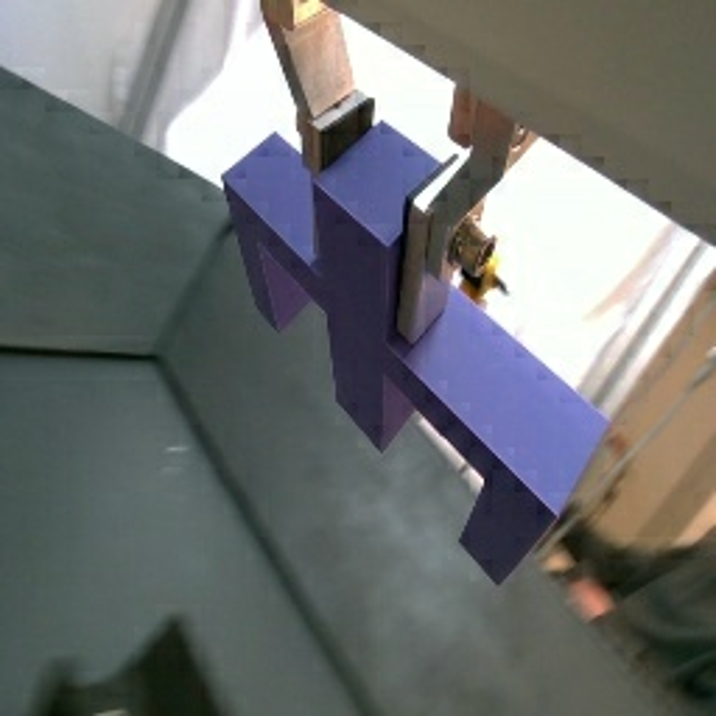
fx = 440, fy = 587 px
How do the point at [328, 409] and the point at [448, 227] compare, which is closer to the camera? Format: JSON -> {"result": "point at [448, 227]"}
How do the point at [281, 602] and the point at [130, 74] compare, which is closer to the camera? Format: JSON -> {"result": "point at [281, 602]"}
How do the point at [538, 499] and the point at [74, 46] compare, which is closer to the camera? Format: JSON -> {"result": "point at [538, 499]"}
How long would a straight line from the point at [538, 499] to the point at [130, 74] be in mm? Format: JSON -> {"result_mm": 987}
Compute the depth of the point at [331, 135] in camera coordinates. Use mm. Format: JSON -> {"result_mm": 128}
